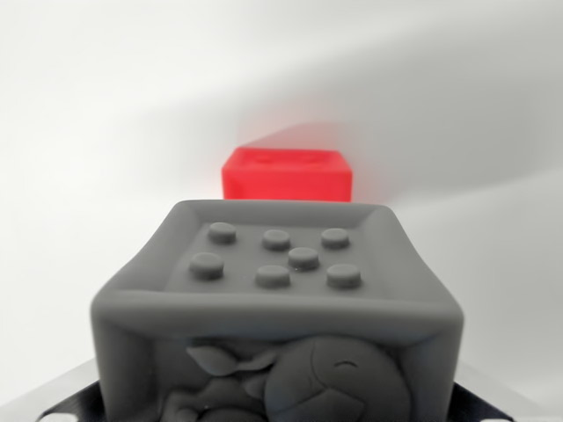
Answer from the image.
Give me the range from the camera to the spot at pixel [412, 320]. -> ~7.1 cm
Please determine how far apart the spot at pixel [153, 265] and the spot at pixel [534, 163] are. -> ~21.5 cm
Compute the depth of the spot at pixel [238, 66] in camera coordinates. -> ~21.7 cm
From the camera, how far is the spot at pixel [466, 372]? -> ~8.9 cm
